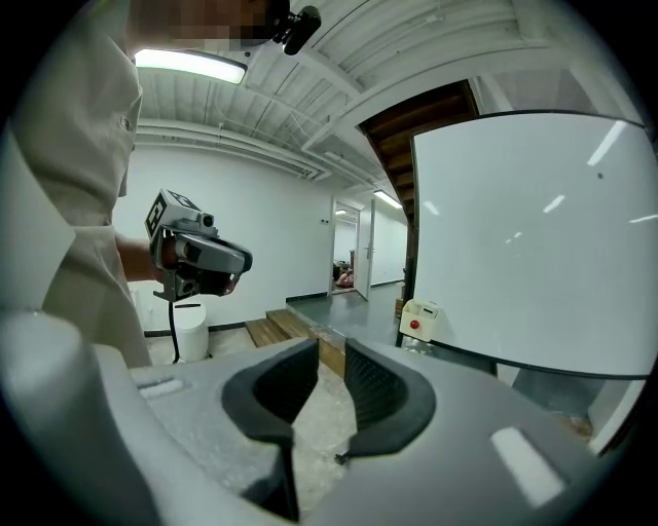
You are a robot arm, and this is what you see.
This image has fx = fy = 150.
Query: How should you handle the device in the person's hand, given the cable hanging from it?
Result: Hold the body; don't pull the cable.
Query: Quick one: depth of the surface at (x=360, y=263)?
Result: The surface at (x=360, y=263) is at a depth of 11.1 feet.
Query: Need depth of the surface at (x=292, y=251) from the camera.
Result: From the lens, the surface at (x=292, y=251) is about 8.3 feet away.
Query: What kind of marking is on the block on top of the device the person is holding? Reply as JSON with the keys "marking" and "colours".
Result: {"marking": "square fiducial-style marker", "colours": ["black", "white"]}
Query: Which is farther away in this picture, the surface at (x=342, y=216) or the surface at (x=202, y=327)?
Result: Of the surface at (x=342, y=216) and the surface at (x=202, y=327), the more remote from the camera is the surface at (x=342, y=216).
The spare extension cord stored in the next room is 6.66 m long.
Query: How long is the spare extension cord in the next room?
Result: 6.66 m
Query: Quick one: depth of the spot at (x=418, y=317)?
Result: From the viewpoint of this photo, the spot at (x=418, y=317) is 1.5 feet away.
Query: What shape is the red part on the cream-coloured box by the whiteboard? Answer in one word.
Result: Round
